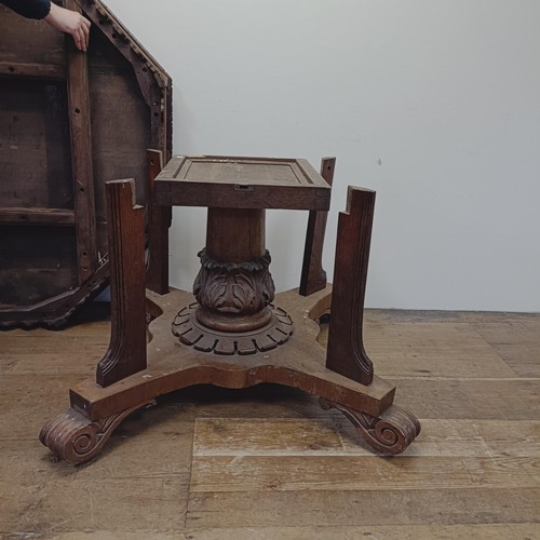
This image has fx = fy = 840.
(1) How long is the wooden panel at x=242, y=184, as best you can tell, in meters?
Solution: It's about 0.439 m long.
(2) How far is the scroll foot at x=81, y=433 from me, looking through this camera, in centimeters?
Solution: I'd say 210.6 cm.
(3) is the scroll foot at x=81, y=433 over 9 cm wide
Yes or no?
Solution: yes
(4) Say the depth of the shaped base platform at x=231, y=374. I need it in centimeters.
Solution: It's 231.2 cm away.
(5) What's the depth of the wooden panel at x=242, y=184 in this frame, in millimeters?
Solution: The camera is 2114 mm from the wooden panel at x=242, y=184.
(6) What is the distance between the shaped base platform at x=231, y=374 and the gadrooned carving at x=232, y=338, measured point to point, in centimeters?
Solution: roughly 15.1 cm
